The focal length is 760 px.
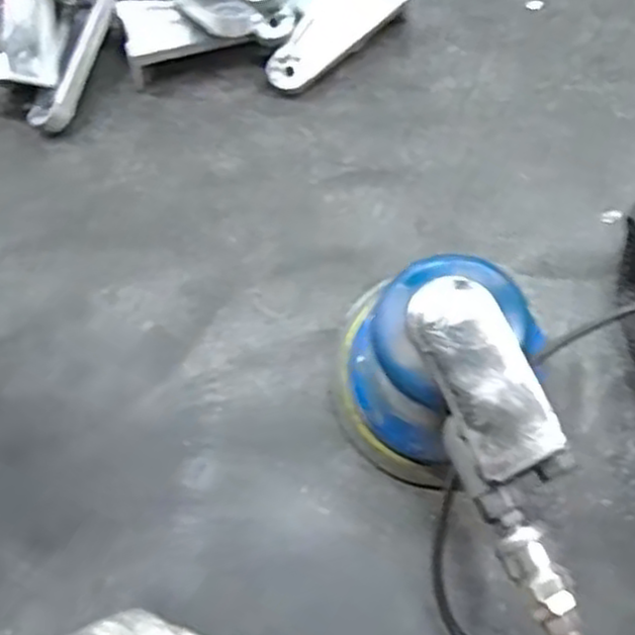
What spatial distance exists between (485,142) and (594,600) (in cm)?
26.4

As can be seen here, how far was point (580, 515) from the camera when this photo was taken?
0.370m

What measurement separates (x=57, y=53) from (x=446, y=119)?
23.3cm

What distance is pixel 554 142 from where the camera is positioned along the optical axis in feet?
1.462

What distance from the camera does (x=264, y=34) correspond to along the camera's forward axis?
0.474 m

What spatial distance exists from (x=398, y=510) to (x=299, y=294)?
12.9 cm

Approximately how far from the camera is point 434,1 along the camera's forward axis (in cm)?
48.7

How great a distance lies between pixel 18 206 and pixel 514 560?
1.120 feet

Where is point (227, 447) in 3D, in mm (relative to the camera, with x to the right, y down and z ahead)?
(-43, 66, 408)

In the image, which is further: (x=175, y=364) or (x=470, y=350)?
(x=175, y=364)

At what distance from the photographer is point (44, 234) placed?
0.464m

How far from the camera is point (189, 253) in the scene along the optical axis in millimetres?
446

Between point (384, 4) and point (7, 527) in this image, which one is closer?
point (7, 527)

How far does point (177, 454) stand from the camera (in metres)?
0.408

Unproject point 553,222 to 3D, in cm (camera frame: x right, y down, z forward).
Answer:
(13.8, -5.6, 42.6)

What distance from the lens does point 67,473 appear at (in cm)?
41.6

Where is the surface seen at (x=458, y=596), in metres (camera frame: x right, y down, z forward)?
(0.069, 0.133, 0.364)

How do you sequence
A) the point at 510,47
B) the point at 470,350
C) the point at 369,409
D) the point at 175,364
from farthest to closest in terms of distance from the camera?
the point at 510,47 → the point at 175,364 → the point at 369,409 → the point at 470,350

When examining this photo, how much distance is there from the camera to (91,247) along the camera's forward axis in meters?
0.457

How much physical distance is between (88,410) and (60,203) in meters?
0.124

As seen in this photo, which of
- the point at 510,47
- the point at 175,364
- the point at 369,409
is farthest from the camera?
the point at 510,47

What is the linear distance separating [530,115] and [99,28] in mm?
264
